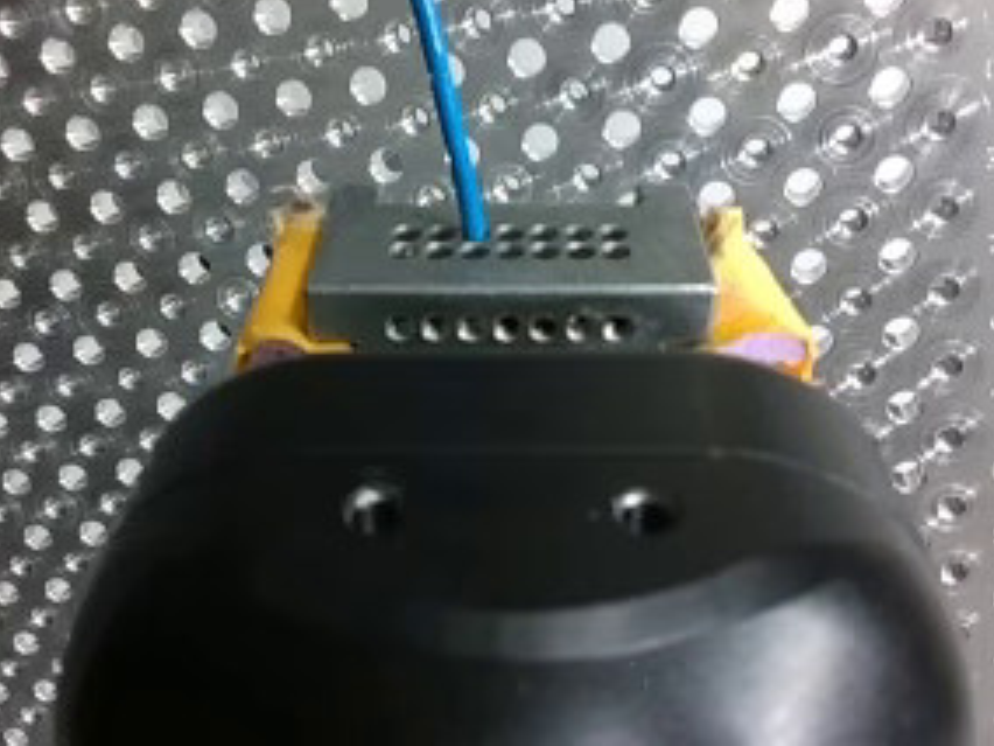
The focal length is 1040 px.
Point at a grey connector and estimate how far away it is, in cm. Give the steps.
Position in the image: (512, 264)
Edges: (309, 269), (708, 269)
Span in the image = 708 - 309 = 399 px
Actual span ≈ 4.7 cm
Depth = focal length * actual span / span in the image = 1040 * 4.7 / 399 = 12.3 cm
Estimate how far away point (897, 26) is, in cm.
23.2
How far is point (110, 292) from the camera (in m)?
0.296
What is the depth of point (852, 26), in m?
0.234
